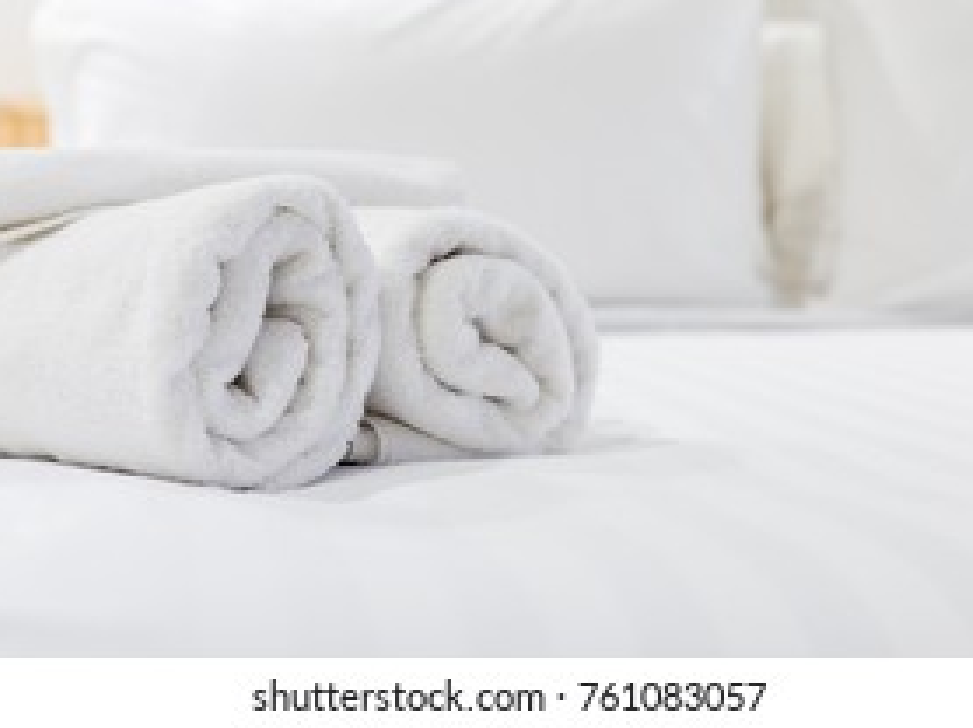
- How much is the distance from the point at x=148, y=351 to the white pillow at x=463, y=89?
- about 0.83 meters
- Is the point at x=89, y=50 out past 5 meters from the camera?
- nope
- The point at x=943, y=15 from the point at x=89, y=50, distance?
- about 0.73 meters
